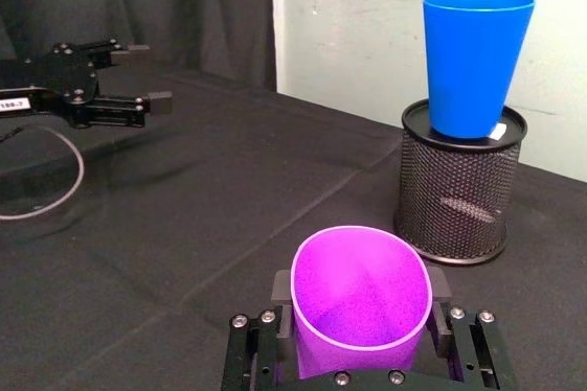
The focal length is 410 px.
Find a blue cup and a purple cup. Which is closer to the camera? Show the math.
Blue cup: pixel (474, 61), depth ≈ 23.1 cm
Purple cup: pixel (359, 301), depth ≈ 17.3 cm
Compare the depths: 17.3 < 23.1
Closer: purple cup
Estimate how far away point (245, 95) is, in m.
0.63
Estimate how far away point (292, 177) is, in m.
0.41
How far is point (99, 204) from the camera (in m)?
0.37
